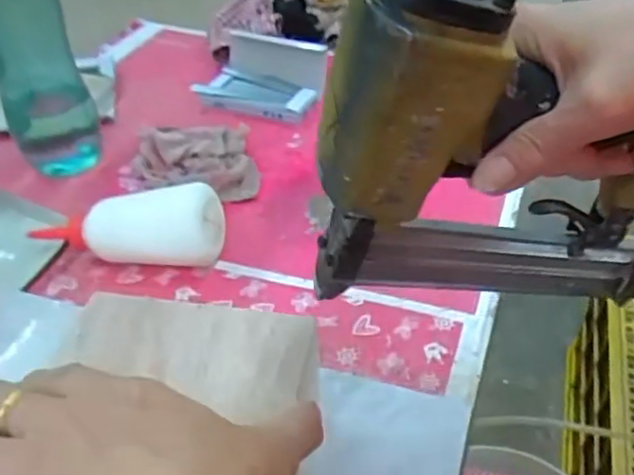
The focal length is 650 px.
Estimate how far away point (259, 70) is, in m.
0.728
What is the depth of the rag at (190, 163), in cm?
62.2
